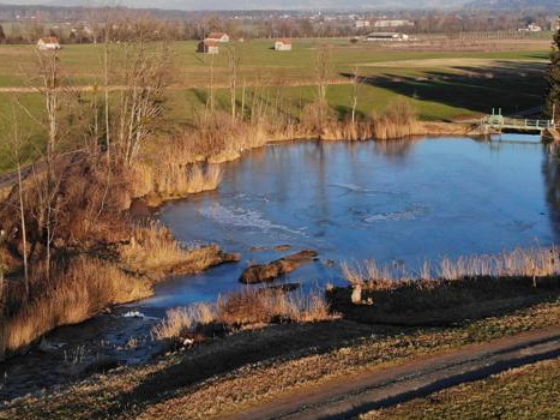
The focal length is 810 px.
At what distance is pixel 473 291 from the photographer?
2882cm

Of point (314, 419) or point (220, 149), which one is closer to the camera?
point (314, 419)

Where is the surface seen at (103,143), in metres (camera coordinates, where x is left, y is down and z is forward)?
(12.58, -4.75, 57.08)

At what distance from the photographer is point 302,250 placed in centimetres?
3566

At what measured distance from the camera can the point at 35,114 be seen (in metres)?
63.7

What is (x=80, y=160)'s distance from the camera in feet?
156

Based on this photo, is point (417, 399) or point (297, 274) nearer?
point (417, 399)

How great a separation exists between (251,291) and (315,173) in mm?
26352

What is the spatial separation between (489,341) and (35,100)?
59.4 metres

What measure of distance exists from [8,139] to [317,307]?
101 ft

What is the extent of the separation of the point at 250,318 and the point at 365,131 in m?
46.4

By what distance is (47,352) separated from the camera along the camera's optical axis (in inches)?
982

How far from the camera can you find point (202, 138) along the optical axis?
59.4 m

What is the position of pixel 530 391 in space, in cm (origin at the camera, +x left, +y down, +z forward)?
(-539, 390, 1769)

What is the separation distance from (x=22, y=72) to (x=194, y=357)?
19.3 metres

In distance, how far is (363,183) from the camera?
51.2 metres

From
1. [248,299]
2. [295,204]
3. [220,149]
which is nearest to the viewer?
[248,299]

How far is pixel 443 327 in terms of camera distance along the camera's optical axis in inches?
941

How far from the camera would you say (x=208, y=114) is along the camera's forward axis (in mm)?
64437

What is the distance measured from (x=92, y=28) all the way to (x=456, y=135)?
35.4 m

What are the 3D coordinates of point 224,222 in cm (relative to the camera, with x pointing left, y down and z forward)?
(283, 63, 4119)

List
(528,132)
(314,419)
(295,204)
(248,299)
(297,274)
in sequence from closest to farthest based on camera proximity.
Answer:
(314,419) → (248,299) → (297,274) → (295,204) → (528,132)

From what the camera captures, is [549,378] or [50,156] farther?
[50,156]
